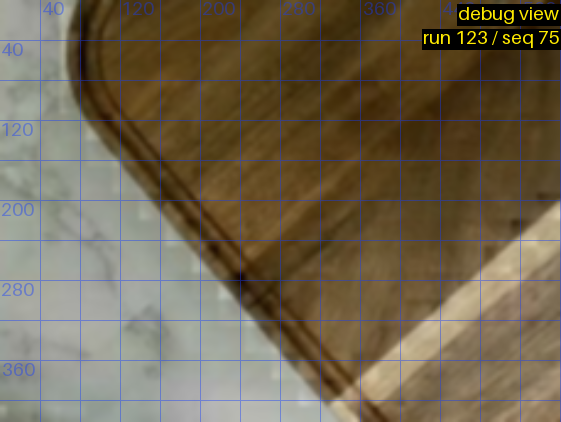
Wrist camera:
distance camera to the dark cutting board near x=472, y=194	46.1 cm.
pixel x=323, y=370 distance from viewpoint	47.0 cm.
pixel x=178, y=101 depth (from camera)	49.2 cm.
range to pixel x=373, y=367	46.5 cm.
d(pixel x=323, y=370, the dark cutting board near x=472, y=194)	10.5 cm.
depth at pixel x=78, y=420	50.6 cm.
